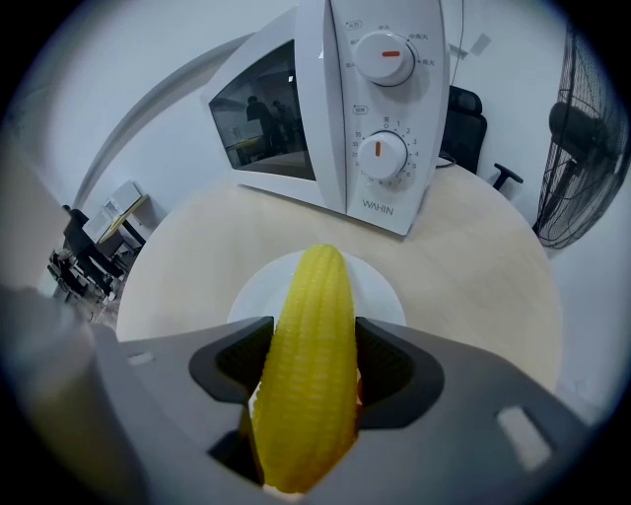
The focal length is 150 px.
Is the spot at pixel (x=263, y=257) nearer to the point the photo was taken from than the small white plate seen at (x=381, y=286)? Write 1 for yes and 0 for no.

0

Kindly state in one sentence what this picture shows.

The picture shows a gripper holding a yellow corn cob over a white plate on a round table, with a white microwave behind it.

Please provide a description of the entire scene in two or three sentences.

A gripper holds a yellow corn cob above a white plate on a round, light wooden table. A white microwave with two dials stands on the table behind the plate. The surrounding room has white walls, with a black office chair and a dark fan to the right and another workspace in the background to the left.

